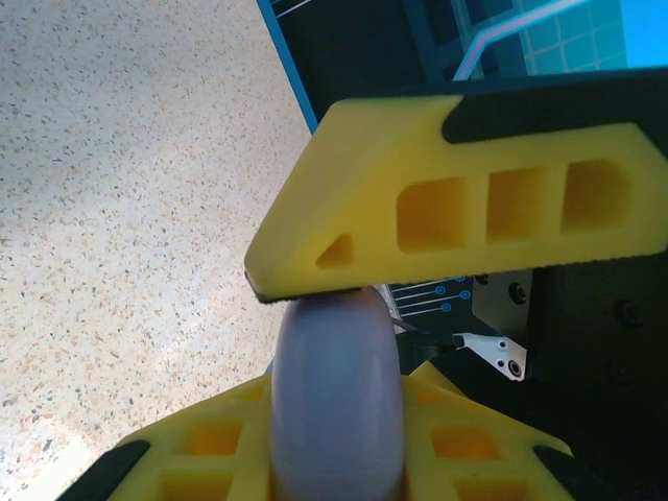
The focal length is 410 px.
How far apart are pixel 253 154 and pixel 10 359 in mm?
290

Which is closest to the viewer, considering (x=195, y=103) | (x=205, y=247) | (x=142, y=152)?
(x=142, y=152)

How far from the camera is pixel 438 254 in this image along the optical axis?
59mm

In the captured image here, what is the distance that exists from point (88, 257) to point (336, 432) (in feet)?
0.779

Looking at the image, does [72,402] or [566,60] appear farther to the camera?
[566,60]

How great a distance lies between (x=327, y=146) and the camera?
6.7cm

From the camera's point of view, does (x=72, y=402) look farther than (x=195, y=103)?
No

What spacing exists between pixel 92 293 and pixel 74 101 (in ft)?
0.403

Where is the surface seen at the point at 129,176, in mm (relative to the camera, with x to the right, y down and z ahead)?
(-141, -50, 279)

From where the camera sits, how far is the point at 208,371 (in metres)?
0.303

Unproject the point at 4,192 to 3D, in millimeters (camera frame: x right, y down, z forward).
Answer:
(-169, -29, 206)

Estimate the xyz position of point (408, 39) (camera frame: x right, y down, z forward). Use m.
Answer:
(0.103, -0.291, 0.557)

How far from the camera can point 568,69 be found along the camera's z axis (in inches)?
20.62

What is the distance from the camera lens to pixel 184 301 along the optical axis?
0.297 m

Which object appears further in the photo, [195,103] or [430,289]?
[430,289]

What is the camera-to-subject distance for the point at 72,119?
250mm

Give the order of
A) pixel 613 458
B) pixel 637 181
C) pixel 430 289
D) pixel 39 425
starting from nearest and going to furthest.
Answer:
pixel 637 181
pixel 613 458
pixel 39 425
pixel 430 289

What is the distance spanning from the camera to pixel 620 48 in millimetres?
501

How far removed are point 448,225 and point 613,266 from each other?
0.055 m

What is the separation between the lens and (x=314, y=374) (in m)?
0.055

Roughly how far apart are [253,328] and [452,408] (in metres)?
0.308

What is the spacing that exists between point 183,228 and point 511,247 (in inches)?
11.51

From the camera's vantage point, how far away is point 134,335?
254 mm
